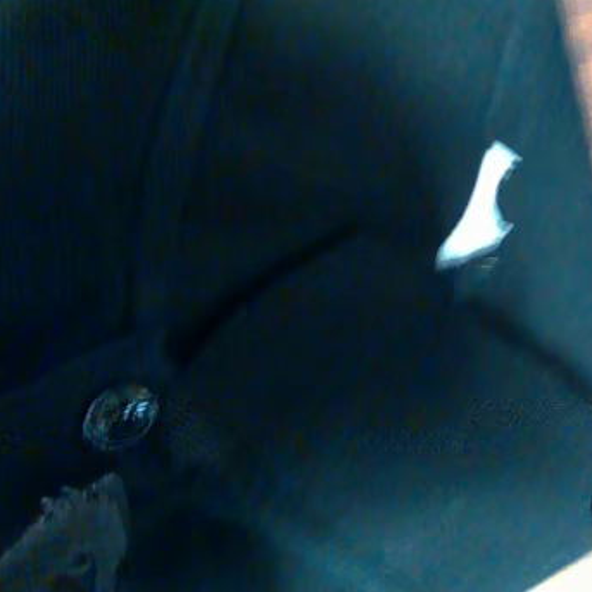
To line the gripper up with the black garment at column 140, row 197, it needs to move 5.9 centimeters left.
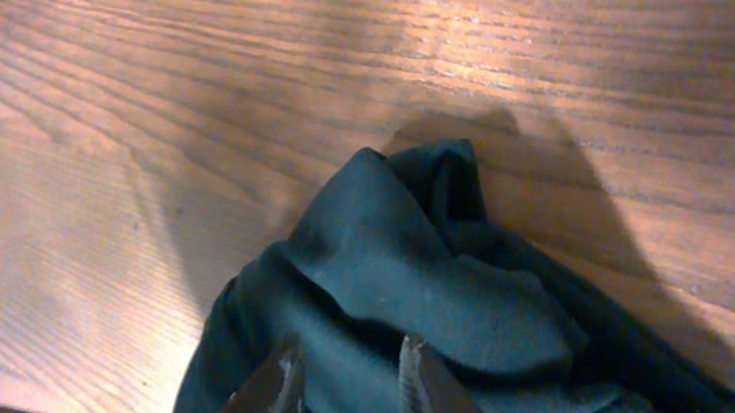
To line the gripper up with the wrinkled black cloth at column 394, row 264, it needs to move 1.4 centimeters right.
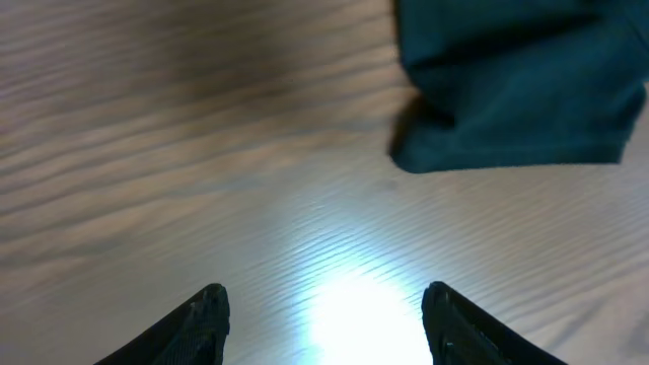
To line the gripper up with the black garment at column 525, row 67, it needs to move 13.0 centimeters right.
